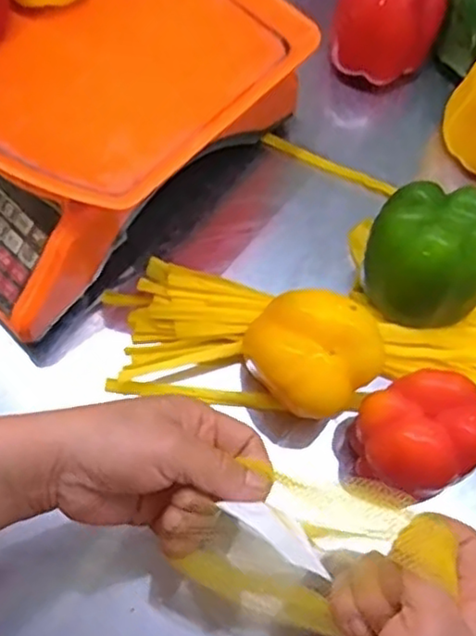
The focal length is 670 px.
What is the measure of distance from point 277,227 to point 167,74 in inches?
5.92

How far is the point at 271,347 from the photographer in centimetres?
43.0

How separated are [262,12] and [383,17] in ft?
0.410

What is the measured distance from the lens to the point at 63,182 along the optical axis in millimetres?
417

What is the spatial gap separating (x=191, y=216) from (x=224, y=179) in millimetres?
42

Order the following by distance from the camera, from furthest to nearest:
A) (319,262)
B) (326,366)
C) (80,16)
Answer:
(319,262) > (80,16) > (326,366)

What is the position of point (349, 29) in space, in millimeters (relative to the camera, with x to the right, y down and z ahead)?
(88, -232, 579)

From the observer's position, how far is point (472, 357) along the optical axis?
0.500 m

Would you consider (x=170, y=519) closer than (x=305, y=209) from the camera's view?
Yes

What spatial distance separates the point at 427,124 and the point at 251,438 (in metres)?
0.385

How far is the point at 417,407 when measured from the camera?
16.79 inches

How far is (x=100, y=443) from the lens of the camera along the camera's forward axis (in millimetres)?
327

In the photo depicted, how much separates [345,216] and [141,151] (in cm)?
19.4

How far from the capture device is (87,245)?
1.525 feet

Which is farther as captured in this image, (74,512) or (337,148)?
(337,148)

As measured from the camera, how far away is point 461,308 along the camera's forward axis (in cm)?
47.9

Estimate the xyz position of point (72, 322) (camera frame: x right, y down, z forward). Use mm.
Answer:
(-132, 4, 524)

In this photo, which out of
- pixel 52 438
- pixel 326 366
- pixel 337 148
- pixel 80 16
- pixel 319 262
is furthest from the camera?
pixel 337 148

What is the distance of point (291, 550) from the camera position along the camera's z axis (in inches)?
12.76

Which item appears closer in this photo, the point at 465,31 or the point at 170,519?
the point at 170,519

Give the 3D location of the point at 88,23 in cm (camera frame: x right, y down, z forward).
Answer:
(-10.7, -20.6, 48.8)

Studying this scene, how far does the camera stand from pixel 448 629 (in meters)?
0.306

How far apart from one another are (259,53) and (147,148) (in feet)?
0.333
